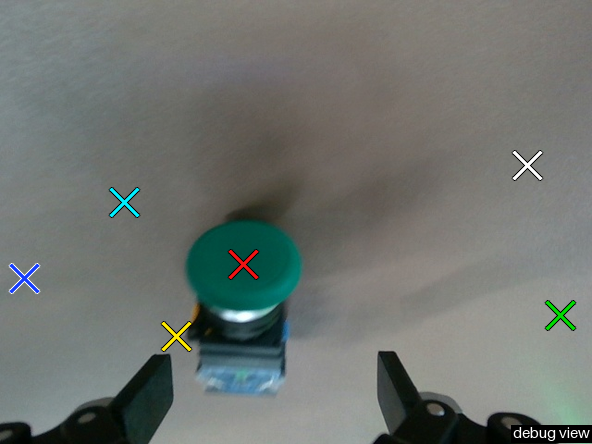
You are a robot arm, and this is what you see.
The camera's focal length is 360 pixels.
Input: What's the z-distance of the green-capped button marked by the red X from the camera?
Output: 11.5 cm.
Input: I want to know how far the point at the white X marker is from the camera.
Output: 12.0 cm.
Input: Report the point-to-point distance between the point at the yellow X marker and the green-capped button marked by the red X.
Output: 8.6 cm.
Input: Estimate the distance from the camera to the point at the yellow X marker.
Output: 17.6 cm.
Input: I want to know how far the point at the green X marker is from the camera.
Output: 17.2 cm.
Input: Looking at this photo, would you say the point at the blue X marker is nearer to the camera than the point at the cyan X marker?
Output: Nope.
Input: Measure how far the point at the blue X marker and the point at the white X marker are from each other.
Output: 20.0 cm.
